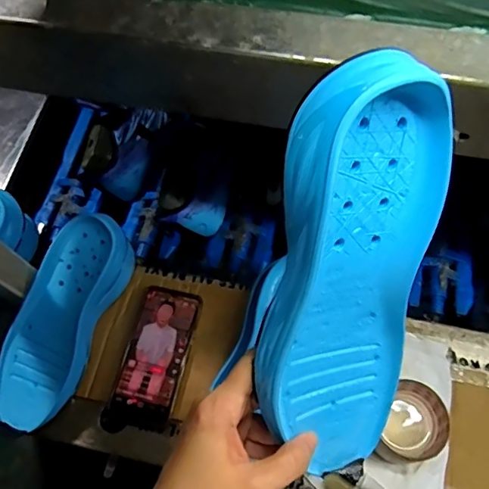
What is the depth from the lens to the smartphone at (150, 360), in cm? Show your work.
Edges: (159, 286), (120, 431)
Physical size across the line of sight: about 18.6 cm
Size in the image = sqrt((159 - 120)^2 + (431 - 286)^2) = 150 px
Focal length: about 490 px
Distance = focal length * physical size / size in the image = 490 * 18.6 / 150 = 60.8 cm
